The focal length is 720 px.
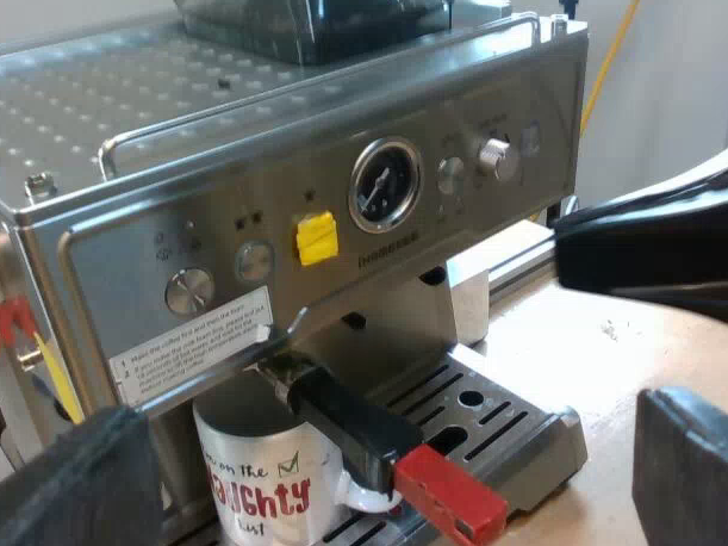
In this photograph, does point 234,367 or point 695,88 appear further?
point 695,88

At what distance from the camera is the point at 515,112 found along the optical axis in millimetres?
380

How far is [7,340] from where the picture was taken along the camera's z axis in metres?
0.346

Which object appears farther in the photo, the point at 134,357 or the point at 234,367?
the point at 234,367

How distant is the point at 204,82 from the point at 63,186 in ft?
0.381

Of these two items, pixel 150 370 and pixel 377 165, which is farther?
pixel 377 165

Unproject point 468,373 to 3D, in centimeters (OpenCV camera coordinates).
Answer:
(8.3, 8.0, 56.8)

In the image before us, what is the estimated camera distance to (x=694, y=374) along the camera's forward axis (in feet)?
2.072

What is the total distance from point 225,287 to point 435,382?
1.008ft

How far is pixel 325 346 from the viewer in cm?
50.5

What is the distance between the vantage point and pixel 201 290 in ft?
0.913

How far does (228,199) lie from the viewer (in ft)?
0.896

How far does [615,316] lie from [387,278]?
0.434 metres

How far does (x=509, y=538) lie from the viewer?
1.635ft

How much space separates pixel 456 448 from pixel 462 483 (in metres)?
0.217

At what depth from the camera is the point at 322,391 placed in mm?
340

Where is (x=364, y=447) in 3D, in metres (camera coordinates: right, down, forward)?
(0.000, 0.074, 0.306)

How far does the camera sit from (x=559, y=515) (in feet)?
1.678

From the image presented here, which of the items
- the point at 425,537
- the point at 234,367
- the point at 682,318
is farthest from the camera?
the point at 682,318

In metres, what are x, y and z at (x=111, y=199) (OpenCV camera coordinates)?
(-0.084, -0.024, 0.244)

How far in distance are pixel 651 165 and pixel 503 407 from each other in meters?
0.974

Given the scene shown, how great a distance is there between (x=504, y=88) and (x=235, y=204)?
0.164 m

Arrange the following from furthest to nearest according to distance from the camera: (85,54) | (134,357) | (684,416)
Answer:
(85,54), (134,357), (684,416)
